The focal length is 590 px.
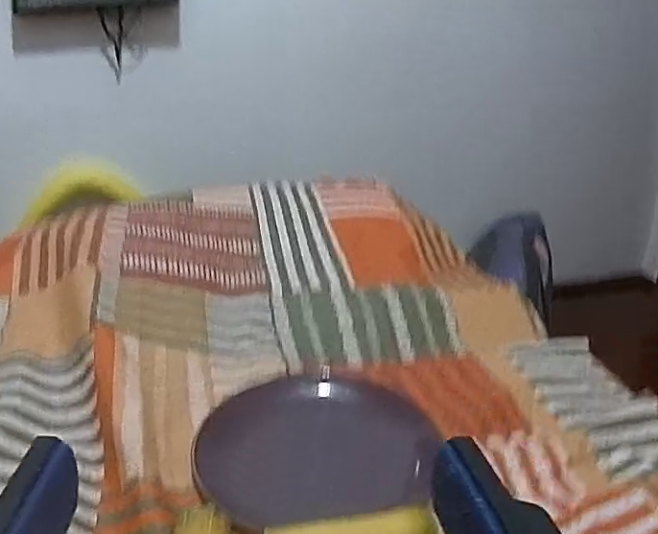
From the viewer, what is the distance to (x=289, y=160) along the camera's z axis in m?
1.55

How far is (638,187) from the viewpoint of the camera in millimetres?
2068

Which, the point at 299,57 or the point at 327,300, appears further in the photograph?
the point at 299,57

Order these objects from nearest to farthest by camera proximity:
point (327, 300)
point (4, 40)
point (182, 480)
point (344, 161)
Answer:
point (182, 480) → point (327, 300) → point (4, 40) → point (344, 161)

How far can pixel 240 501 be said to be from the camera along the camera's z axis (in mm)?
385

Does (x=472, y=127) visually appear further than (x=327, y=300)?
Yes

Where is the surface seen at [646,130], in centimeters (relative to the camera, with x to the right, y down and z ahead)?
(122.3, -52.1, 197.9)

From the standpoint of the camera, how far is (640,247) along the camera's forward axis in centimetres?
220.1

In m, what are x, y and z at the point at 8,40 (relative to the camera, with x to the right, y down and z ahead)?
(-0.740, -0.549, 1.173)

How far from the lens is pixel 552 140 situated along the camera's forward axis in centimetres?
183.2

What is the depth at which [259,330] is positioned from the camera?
62.7 centimetres

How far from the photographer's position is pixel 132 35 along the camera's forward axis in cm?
128.4

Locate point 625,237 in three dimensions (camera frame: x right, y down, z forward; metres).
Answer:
(1.187, -0.126, 2.141)

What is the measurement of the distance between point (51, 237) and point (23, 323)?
14.5 cm

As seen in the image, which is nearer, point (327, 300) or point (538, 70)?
point (327, 300)

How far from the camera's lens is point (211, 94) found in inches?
55.46

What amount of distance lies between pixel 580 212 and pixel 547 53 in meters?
0.60

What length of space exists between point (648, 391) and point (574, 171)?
777 mm

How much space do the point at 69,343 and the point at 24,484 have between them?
19.58 inches

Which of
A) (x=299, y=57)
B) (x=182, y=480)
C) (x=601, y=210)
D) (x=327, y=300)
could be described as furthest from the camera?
(x=601, y=210)

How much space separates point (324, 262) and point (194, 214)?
0.19m

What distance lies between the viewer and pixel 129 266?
2.094 ft

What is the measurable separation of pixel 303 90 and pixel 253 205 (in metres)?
0.75
